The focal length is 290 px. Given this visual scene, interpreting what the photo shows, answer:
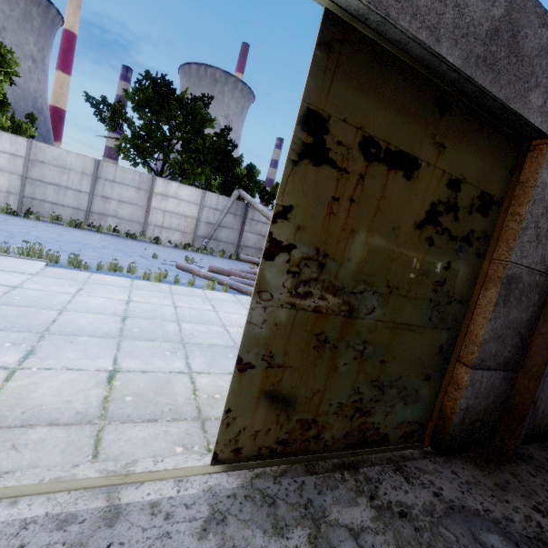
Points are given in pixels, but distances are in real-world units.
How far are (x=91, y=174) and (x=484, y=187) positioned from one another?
1782 centimetres

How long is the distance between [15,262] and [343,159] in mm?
8142

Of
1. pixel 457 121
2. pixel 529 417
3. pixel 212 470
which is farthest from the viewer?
pixel 529 417

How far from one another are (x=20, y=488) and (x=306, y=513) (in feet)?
6.96

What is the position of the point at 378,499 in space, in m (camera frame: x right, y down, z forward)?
(0.98, 2.11, 2.77)

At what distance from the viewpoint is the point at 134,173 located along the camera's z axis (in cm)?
1639

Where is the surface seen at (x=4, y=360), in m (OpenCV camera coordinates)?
(-3.22, 1.03, 3.51)

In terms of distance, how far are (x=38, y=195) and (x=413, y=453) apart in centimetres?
1884

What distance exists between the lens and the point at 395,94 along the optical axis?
2.51 metres

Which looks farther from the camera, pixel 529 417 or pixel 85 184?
pixel 85 184

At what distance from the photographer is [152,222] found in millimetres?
17192

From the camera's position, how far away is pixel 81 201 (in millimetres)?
15598

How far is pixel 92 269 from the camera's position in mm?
8242

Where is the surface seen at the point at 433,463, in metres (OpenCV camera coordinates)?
(1.88, 2.24, 3.49)

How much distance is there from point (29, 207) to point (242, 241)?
11.3 meters

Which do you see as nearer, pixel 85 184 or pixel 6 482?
pixel 6 482

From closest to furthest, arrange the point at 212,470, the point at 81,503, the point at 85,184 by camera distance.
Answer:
1. the point at 81,503
2. the point at 212,470
3. the point at 85,184

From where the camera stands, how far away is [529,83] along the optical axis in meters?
2.80

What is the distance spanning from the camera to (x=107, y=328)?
497cm

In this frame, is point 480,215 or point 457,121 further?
point 480,215

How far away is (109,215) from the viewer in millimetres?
16284

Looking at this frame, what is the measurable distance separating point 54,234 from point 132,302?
808cm

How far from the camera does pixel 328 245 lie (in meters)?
2.59
